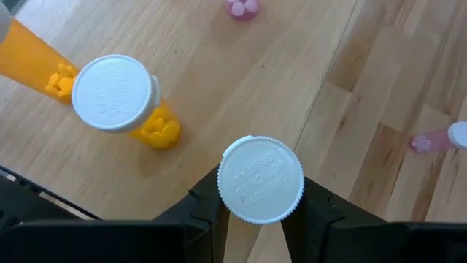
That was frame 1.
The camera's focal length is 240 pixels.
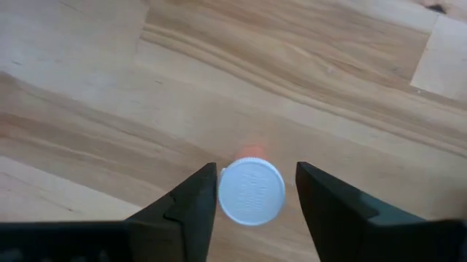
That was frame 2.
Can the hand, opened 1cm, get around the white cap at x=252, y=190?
No.
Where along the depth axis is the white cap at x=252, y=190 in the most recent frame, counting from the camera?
8.9cm.
